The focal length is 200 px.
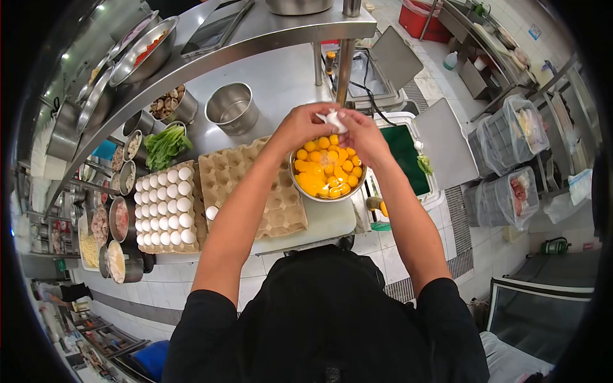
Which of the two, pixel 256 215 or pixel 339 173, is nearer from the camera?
pixel 256 215

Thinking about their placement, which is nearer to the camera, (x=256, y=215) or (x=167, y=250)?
(x=256, y=215)

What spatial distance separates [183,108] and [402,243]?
0.905m

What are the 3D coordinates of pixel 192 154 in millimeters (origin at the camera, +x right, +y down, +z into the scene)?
(-481, -153, 690)

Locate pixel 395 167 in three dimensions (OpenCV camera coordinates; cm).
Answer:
(15.4, -4.5, 32.8)

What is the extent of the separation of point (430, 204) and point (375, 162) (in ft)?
1.997

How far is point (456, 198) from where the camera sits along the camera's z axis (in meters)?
1.476

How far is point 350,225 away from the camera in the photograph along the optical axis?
1.872ft

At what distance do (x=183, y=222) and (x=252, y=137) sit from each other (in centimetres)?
41.0

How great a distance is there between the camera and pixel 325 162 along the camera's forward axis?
1.635 feet

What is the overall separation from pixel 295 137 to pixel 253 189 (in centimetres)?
12.0

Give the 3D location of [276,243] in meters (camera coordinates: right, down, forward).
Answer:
(-0.099, 0.154, 0.570)

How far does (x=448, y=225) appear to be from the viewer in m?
1.391

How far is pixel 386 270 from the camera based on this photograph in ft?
4.582

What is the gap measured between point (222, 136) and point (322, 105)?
1.637 feet

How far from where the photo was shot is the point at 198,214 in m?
0.558

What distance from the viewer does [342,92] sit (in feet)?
1.293

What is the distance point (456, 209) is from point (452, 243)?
1.057ft

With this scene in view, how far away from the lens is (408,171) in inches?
45.66

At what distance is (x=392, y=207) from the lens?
0.345 m
